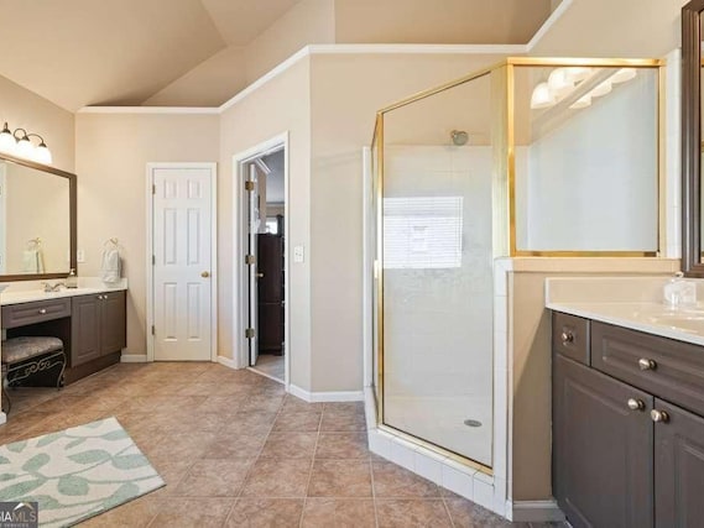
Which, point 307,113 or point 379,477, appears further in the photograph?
point 307,113

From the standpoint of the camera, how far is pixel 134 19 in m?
3.08

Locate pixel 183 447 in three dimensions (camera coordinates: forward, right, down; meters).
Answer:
(2.11, -0.94, 1.03)

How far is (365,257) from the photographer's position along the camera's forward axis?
2823mm

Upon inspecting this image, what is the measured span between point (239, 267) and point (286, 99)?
5.17 ft

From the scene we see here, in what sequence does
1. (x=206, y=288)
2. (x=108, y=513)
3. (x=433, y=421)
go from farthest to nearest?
(x=206, y=288), (x=433, y=421), (x=108, y=513)

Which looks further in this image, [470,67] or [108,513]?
[470,67]

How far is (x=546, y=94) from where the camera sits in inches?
79.4

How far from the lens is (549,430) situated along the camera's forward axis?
1.53 metres

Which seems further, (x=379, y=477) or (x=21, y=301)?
(x=21, y=301)

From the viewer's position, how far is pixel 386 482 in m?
1.77

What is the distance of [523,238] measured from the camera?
5.48 feet

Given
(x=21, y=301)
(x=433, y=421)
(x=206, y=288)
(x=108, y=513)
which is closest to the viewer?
(x=108, y=513)

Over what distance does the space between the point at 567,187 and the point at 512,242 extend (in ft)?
3.31

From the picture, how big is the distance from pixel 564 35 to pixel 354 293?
224 centimetres

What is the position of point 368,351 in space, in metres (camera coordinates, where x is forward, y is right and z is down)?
(2.79, 0.12, 0.65)

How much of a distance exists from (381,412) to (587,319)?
4.19 feet

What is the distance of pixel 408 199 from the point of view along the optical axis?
8.70 ft

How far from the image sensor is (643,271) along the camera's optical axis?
151 cm

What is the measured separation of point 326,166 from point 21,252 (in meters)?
2.72

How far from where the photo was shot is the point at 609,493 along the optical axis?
118 centimetres

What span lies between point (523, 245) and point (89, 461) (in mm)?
2390

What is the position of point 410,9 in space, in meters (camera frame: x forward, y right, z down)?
(2.98, 0.46, -2.02)
